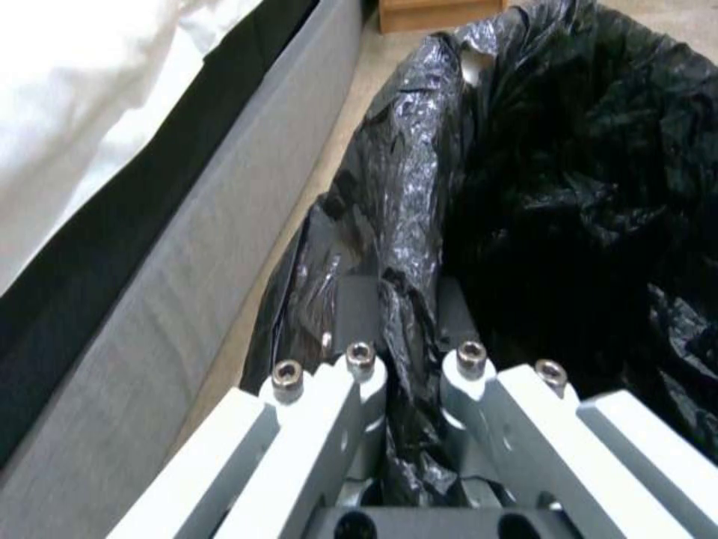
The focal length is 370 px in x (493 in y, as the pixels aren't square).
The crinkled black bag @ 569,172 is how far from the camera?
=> About 7.1 in.
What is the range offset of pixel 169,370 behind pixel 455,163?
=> About 11.8 in.
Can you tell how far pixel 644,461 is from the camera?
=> About 2.6 in.
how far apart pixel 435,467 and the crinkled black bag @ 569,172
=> About 5.7 in.
